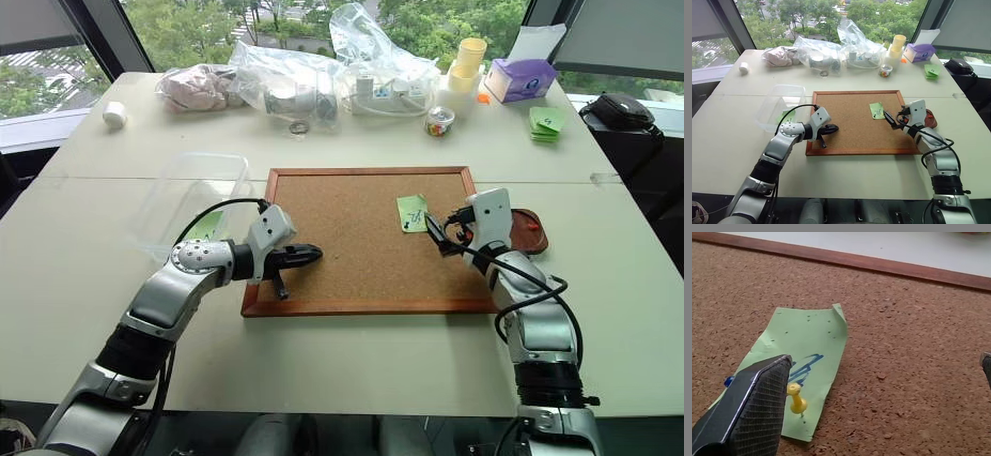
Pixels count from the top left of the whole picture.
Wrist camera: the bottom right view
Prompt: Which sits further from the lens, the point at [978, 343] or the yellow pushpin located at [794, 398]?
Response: When the yellow pushpin located at [794, 398] and the point at [978, 343] are compared by camera distance, the farther is the point at [978, 343].

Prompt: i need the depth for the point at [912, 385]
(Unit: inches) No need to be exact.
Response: As far as I can tell, the point at [912, 385] is 5 inches from the camera.

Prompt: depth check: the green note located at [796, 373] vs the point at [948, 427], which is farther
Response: Depth comparison of the green note located at [796, 373] and the point at [948, 427]: the farther is the green note located at [796, 373].

